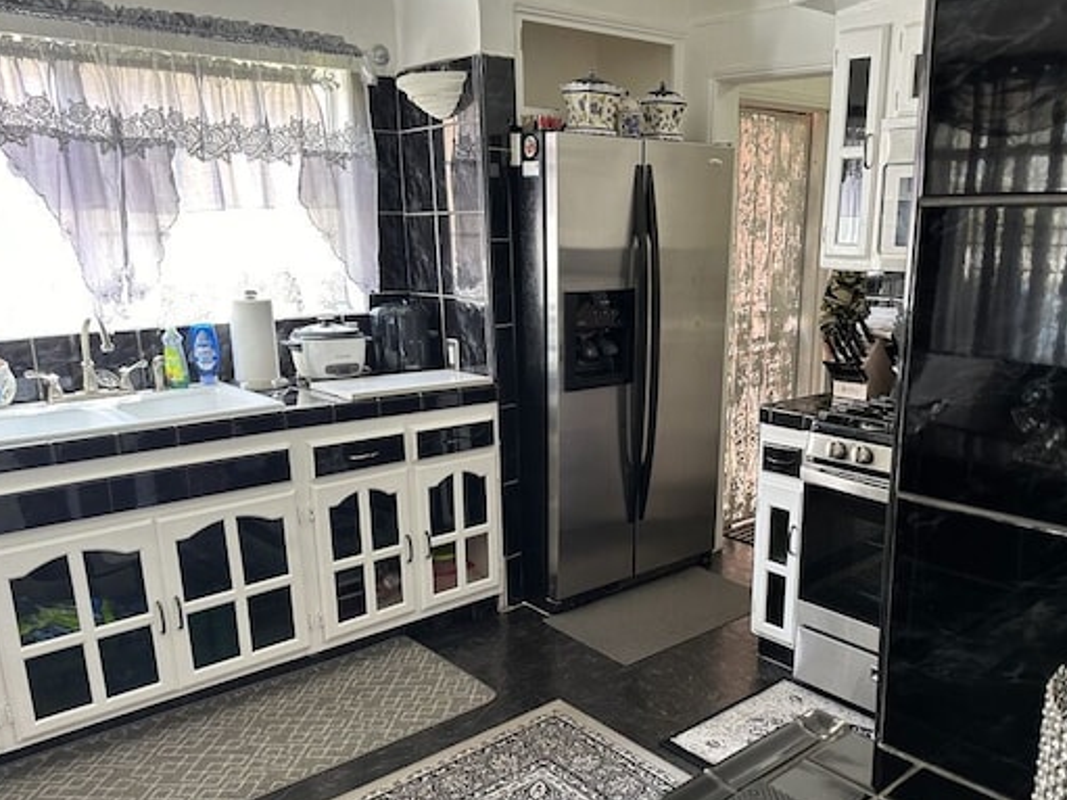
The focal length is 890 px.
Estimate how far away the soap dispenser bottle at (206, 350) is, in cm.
331.8
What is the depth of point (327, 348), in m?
3.502
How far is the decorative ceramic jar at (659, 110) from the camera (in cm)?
367.2
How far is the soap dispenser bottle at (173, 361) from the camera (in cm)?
324.6
